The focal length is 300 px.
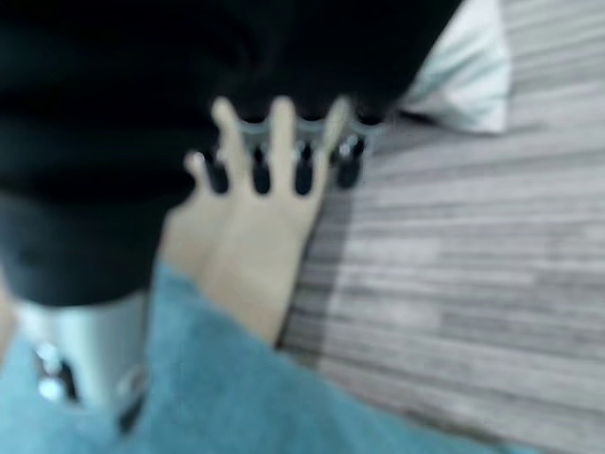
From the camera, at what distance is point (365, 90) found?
2.76 inches

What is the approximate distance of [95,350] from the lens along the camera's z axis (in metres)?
0.080

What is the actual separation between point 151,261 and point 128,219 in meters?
0.016

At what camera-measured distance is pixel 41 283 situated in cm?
6.8

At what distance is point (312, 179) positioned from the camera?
0.434ft

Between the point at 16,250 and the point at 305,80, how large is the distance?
2.69 inches

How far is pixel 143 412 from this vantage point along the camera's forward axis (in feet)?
0.363

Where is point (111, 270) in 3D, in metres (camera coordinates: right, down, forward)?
(-0.040, 0.007, 0.071)

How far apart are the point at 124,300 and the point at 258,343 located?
11.3cm

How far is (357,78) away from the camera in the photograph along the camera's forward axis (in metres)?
0.067

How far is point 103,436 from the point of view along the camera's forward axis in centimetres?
9.7

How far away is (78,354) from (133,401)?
26mm

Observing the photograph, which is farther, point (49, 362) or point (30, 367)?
point (30, 367)

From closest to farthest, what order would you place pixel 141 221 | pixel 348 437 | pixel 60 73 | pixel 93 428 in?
pixel 60 73 → pixel 141 221 → pixel 93 428 → pixel 348 437

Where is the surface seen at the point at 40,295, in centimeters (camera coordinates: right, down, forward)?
(-5.6, 1.2, 7.0)

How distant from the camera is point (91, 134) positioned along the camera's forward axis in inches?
1.98

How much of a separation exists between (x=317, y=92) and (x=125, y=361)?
0.087 meters

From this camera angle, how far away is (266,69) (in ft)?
0.203

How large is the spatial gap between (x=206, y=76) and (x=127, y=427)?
0.342 ft

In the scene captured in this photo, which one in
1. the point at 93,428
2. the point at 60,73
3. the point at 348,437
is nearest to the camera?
the point at 60,73

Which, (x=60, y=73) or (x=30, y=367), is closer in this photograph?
(x=60, y=73)

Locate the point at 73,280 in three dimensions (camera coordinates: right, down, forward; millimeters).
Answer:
(-48, 9, 69)

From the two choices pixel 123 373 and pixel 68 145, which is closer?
pixel 68 145
